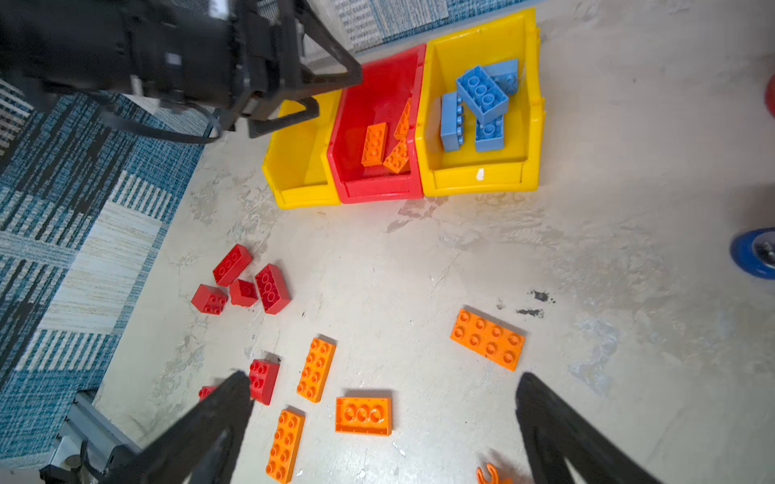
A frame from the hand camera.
Query: Which direction, left or right in the image, do you nudge the orange lego at 477,333 to move it farther from the orange brick at 321,350?
Result: right
Query: To line the orange lego at 477,333 up vertically with the orange brick at 321,350 in the picture, must the orange lego at 477,333 slide to the right?
Result: no
